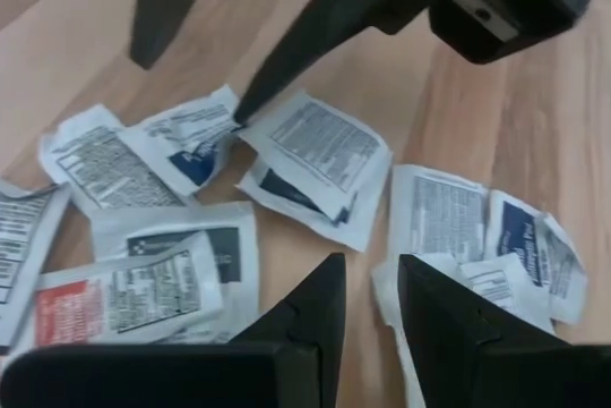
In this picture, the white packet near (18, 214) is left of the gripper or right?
Left.

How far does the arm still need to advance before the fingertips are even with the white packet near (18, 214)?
Approx. 1.2cm.

